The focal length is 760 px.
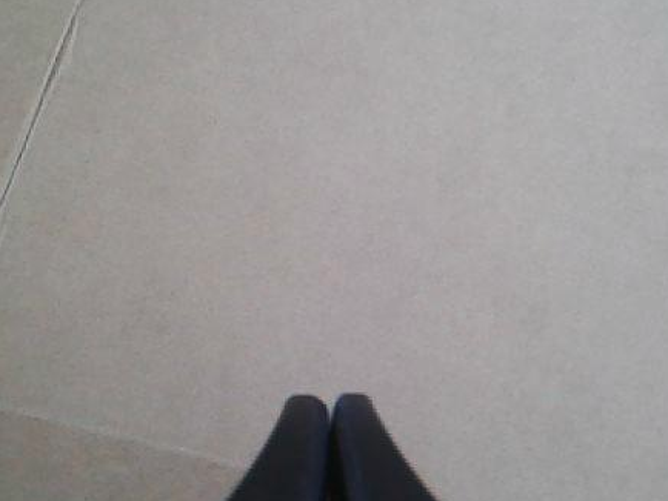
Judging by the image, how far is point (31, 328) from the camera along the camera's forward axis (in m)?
0.28

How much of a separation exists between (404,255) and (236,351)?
76 millimetres

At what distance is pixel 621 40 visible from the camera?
342 mm

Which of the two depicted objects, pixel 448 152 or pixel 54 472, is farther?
pixel 448 152

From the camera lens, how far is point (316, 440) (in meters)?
0.10

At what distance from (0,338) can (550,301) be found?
20.9cm

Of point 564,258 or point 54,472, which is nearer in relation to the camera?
point 54,472

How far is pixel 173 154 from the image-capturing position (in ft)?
0.99

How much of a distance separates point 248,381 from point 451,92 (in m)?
0.15

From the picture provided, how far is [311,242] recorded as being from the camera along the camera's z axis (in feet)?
0.98

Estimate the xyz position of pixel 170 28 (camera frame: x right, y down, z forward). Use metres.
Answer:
(-0.069, -0.093, 0.318)

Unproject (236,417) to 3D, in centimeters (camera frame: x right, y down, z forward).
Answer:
(-3.6, 6.1, 27.7)

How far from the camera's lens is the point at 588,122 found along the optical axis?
329 mm

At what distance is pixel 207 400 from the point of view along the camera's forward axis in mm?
277

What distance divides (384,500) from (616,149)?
27.5cm

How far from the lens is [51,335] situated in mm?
277

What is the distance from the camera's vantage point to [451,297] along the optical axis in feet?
0.98

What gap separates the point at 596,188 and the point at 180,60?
0.593 feet

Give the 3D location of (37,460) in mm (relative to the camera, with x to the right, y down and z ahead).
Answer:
(-103, 73, 264)

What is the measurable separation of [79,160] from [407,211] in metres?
0.13
